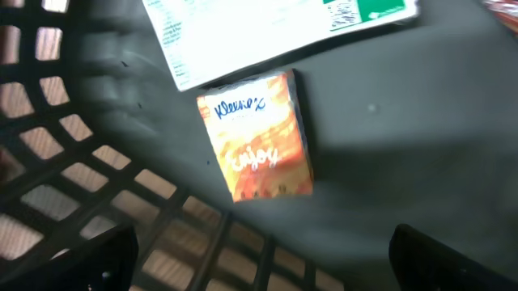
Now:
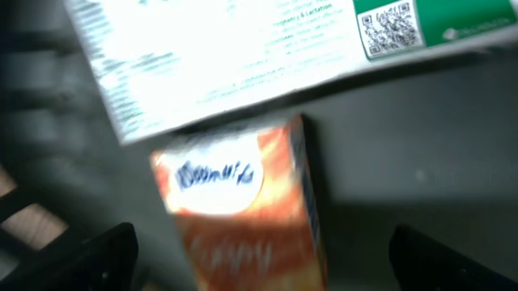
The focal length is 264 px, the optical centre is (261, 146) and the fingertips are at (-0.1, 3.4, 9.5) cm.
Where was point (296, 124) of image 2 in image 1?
[290, 74]
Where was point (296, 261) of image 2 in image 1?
[293, 161]
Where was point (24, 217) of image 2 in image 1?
[102, 153]
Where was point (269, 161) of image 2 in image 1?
[274, 95]
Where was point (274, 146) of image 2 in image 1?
[277, 86]
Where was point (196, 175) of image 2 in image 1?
[230, 106]
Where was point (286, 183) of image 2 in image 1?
[285, 109]
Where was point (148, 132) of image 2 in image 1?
[195, 83]
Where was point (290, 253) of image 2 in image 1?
[288, 156]
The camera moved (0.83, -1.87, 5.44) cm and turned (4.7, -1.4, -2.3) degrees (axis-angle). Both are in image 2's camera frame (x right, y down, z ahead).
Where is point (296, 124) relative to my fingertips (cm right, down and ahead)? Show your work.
Same point in image 1: (290, 74)
Lens distortion: small
Corrected for the turn = (290, 74) rotated by (-4.7, 1.4, 2.3) degrees = (298, 98)
Parallax in y = 98 - 124 = -26 px
Pixels from centre = 98 - 146 = -48 px
Depth = (focal length * move down - pixels from centre * move ahead) / parallax = (264 * (-1.87) - (-48) * 5.44) / (-26) = (-493.68 - (-261.12)) / (-26) = -232.56 / (-26) = 8.9 cm
Right of the camera = (x - centre x) * depth / focal length = (296 - 261) * 8.9 / 264 = 1.2 cm
Down from the camera = (y - centre y) * depth / focal length = (124 - 146) * 8.9 / 264 = -0.7 cm
From the fingertips = (right, down, depth) - fingertips = (1.2, -0.7, 8.9) - (-0.1, 3.4, 9.5) = (1.3, -4.1, -0.6) cm
Between the fingers? no
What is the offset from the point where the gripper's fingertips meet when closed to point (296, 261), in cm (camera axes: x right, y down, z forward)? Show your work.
Same point in image 1: (293, 161)
Lens distortion: small
Corrected for the turn = (293, 161) rotated by (-4.7, 1.4, 2.3) degrees = (299, 184)
Parallax in y = 184 - 261 = -77 px
Pixels from centre = 184 - 146 = 38 px
Depth = (focal length * move down - pixels from centre * move ahead) / parallax = (264 * (-1.87) - 38 * 5.44) / (-77) = (-493.68 - 206.72) / (-77) = -700.4 / (-77) = 9.1 cm
Right of the camera = (x - centre x) * depth / focal length = (296 - 261) * 9.1 / 264 = 1.2 cm
Down from the camera = (y - centre y) * depth / focal length = (261 - 146) * 9.1 / 264 = 4.0 cm
From the fingertips = (right, down, depth) - fingertips = (1.2, 4.0, 9.1) - (-0.1, 3.4, 9.5) = (1.3, 0.6, -0.4) cm
Between the fingers? yes
